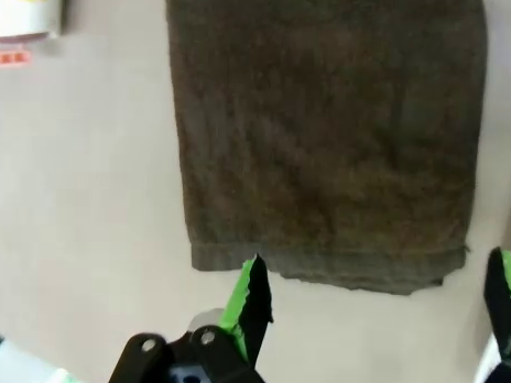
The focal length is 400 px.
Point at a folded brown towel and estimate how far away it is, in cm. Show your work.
Location: (325, 126)
Edges: (178, 130), (478, 142)
Apparent span = sqrt((478 - 178)^2 + (142 - 130)^2) = 300 px
Real span ≈ 16.2 cm
Depth = focal length * real span / apparent span = 400 * 16.2 / 300 = 21.6 cm
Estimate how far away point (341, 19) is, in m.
0.187
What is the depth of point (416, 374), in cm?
24.1
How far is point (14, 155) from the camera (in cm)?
26.3
